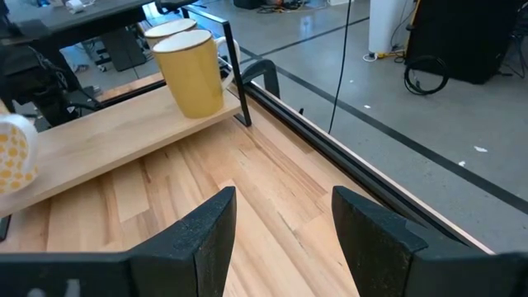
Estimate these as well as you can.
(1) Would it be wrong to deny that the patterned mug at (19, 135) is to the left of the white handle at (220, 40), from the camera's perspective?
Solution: yes
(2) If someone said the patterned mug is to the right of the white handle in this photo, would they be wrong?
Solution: yes
